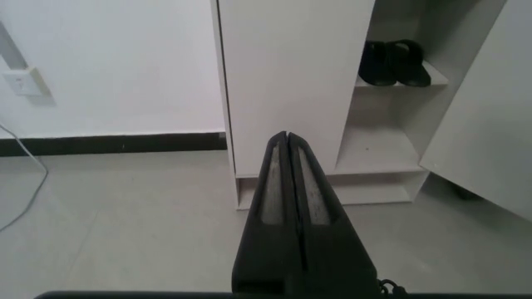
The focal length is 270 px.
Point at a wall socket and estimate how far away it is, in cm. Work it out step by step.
Position in the image: (25, 80)
Edge pixels: (24, 69), (28, 95)
Size in pixels = √((28 − 24)² + (95 − 69)²) = 26 px
Physical size ≈ 6.9 cm
Depth = focal length × physical size / size in pixels = 270 × 6.9 / 26 = 71.7 cm
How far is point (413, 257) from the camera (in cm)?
63.5
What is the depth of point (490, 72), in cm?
47.0
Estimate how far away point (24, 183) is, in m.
0.79
